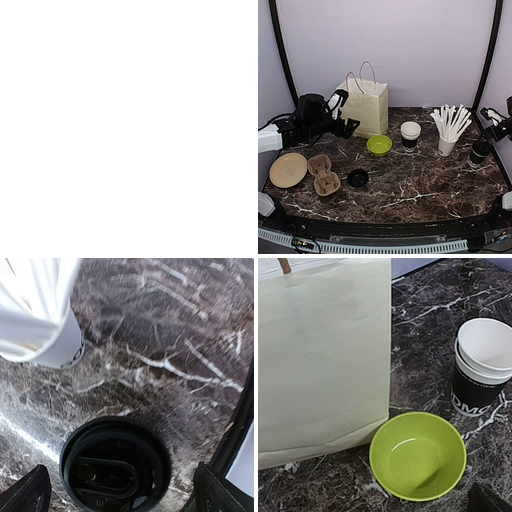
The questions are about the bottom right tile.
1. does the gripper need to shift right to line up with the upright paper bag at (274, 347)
No
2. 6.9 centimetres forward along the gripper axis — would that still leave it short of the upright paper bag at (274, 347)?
Yes
